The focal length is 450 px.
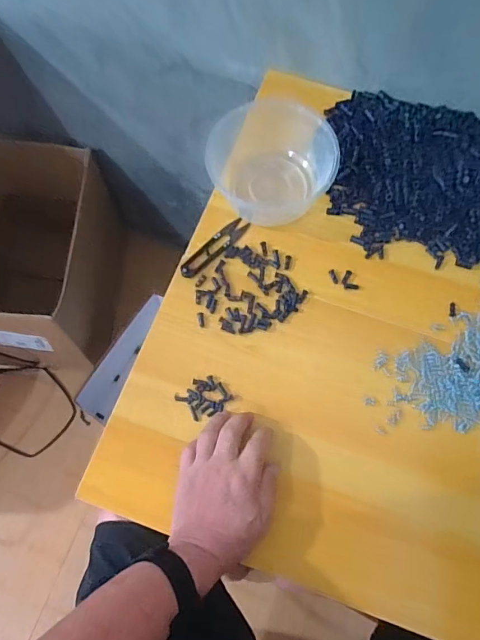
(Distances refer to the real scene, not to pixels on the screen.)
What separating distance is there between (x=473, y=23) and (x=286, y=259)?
11.87 inches

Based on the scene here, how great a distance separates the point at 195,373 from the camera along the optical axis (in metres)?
0.487

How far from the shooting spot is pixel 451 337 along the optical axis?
49.4cm

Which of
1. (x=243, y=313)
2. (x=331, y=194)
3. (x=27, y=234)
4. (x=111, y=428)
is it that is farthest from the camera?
(x=27, y=234)

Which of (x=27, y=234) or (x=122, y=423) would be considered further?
(x=27, y=234)

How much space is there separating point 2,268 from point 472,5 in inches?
36.99

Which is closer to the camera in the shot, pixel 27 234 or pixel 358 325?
pixel 358 325

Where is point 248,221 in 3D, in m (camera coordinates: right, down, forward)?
(0.009, -0.111, 0.567)

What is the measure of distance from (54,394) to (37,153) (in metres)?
0.505

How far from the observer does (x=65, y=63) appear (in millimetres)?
828

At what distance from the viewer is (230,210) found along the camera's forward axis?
0.568 metres

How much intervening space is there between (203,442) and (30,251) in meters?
0.818

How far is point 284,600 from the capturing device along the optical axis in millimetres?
810

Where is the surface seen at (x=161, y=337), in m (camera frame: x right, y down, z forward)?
(-0.087, 0.025, 0.501)

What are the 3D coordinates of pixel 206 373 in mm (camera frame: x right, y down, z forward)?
(-38, 62, 487)

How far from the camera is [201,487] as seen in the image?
0.407 m

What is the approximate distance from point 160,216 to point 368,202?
26.50 inches

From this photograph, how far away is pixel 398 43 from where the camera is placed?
57.9 centimetres

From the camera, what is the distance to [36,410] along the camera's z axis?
988mm

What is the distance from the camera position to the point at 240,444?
0.428 m

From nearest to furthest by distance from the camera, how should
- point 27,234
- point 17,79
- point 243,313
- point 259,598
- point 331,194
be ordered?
point 243,313 → point 331,194 → point 259,598 → point 17,79 → point 27,234

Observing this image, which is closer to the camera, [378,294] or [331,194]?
[378,294]

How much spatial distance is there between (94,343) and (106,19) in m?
0.590
